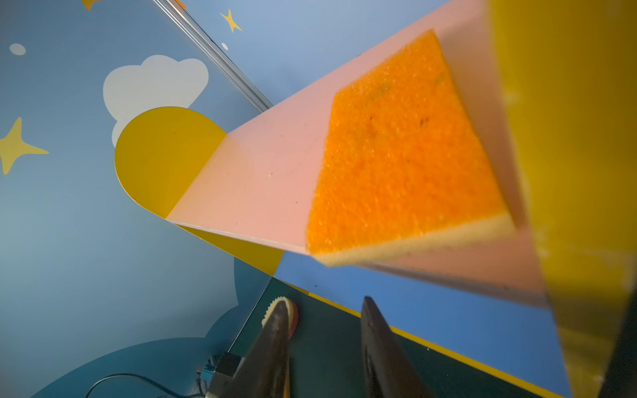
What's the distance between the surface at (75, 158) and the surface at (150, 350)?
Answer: 21.0 inches
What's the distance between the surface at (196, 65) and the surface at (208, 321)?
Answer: 29.4 inches
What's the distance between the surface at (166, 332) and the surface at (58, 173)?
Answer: 19.2 inches
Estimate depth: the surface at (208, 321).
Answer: 28.9 inches
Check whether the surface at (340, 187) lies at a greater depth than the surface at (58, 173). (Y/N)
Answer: N
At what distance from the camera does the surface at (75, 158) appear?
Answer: 20.5 inches
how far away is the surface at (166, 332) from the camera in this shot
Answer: 26.4 inches
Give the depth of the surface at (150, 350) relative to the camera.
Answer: 25.7 inches
